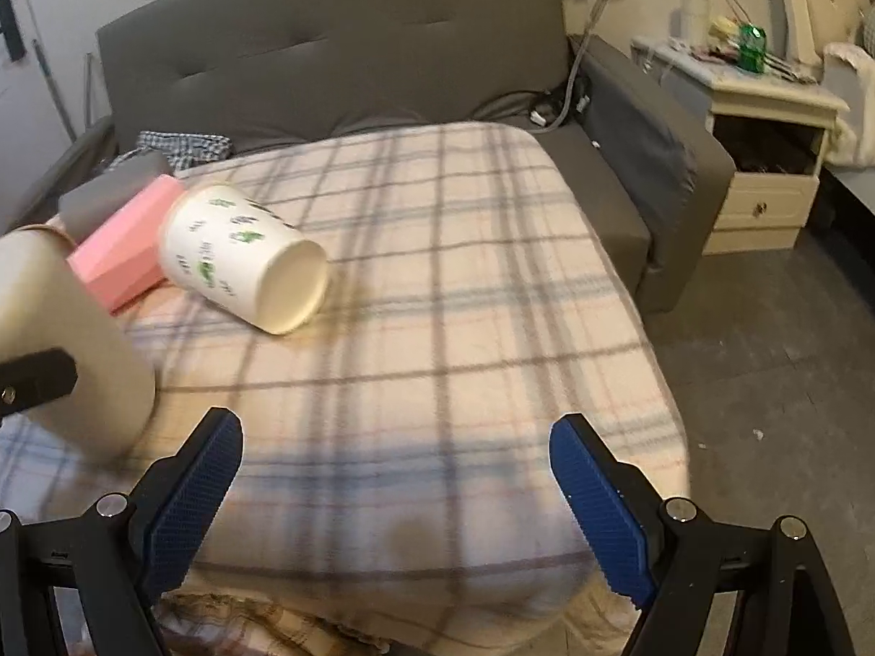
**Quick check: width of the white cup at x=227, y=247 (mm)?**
Probably around 56 mm.

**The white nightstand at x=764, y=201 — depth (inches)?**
Close to 31 in.

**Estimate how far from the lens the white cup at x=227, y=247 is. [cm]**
I'd say 21 cm.

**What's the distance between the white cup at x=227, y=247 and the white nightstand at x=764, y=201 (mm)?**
1160 mm or so.

